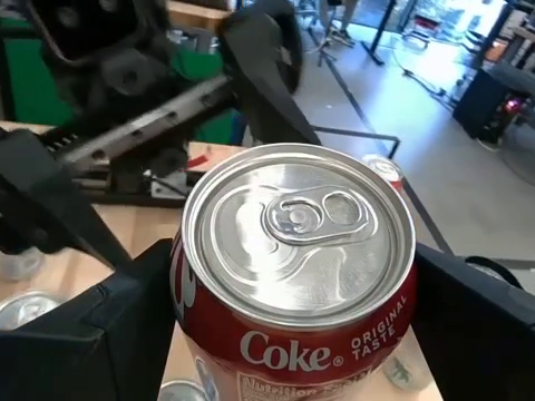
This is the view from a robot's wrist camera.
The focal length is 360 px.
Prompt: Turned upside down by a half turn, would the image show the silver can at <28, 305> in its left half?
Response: No.

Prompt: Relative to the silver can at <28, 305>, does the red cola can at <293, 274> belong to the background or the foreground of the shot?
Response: The foreground.

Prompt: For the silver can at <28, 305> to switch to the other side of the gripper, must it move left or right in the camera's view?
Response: Right.

